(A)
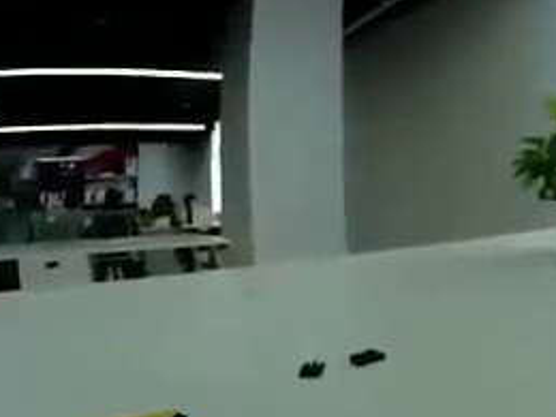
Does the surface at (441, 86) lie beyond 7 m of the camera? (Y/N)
N

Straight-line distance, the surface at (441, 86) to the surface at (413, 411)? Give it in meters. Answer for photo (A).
Roughly 3.42 m

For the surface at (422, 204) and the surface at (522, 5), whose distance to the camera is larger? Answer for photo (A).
The surface at (422, 204)

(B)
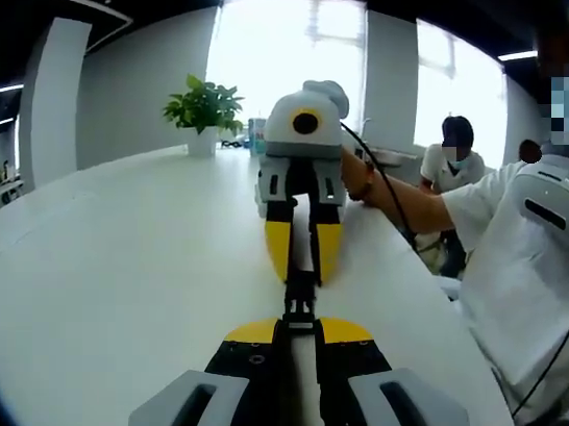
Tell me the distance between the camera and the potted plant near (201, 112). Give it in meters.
Roughly 0.80 m

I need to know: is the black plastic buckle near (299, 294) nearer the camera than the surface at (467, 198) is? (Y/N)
Y

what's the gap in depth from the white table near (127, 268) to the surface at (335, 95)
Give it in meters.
Roughly 0.05 m

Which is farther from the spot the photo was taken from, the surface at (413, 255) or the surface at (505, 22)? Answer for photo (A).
The surface at (505, 22)

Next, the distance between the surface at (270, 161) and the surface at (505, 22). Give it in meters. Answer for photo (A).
Roughly 1.89 m

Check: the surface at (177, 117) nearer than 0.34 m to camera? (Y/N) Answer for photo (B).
N

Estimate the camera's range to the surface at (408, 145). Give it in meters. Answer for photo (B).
Roughly 2.15 m

